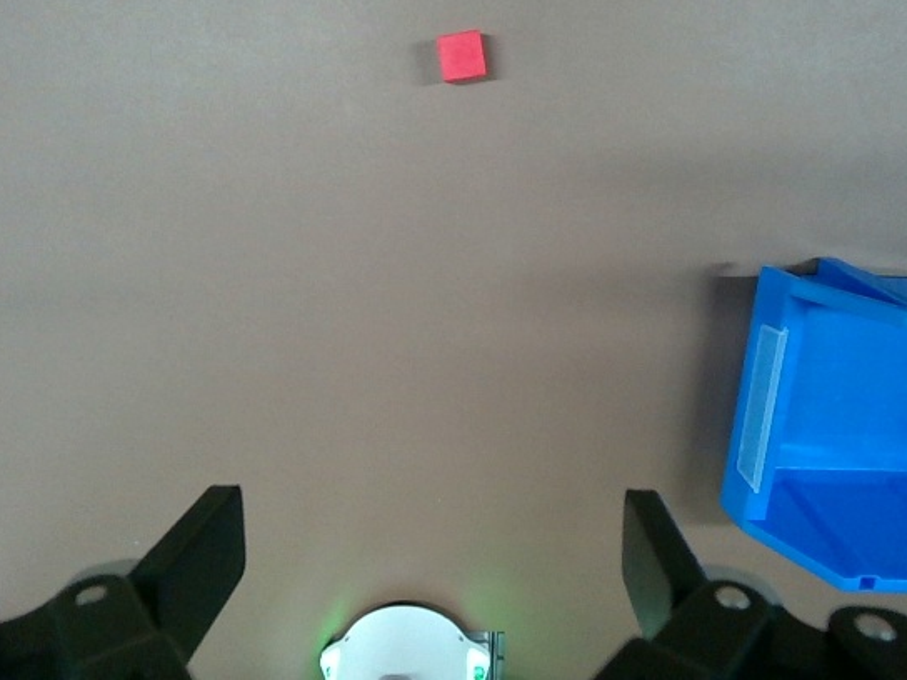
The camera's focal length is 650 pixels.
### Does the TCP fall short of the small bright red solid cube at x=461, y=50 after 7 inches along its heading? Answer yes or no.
Yes.

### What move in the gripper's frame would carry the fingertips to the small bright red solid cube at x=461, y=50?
Left by 0.1 inches; up by 8.6 inches; forward by 14.4 inches.

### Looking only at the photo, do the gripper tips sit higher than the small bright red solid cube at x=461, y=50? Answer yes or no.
No.

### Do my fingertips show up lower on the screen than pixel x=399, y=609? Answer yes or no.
No.

